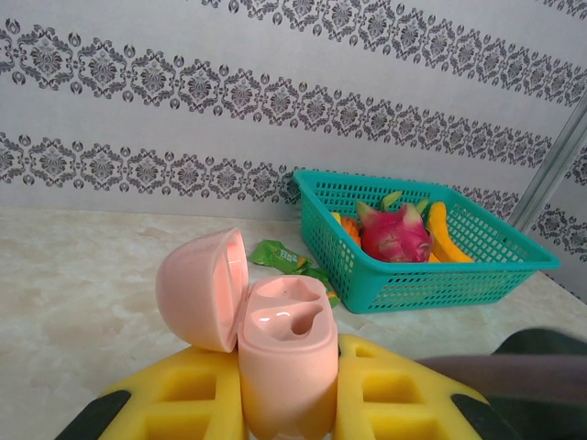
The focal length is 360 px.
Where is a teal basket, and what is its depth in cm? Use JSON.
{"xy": [414, 284], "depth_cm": 44.7}
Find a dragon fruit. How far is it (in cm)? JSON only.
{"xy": [395, 234], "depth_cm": 50.7}
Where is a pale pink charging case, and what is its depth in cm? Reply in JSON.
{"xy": [287, 353], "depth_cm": 6.6}
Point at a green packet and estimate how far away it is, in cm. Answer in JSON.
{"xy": [279, 255], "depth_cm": 52.2}
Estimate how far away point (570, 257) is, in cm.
75.3
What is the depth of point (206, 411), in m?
0.061
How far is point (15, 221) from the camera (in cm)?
47.1
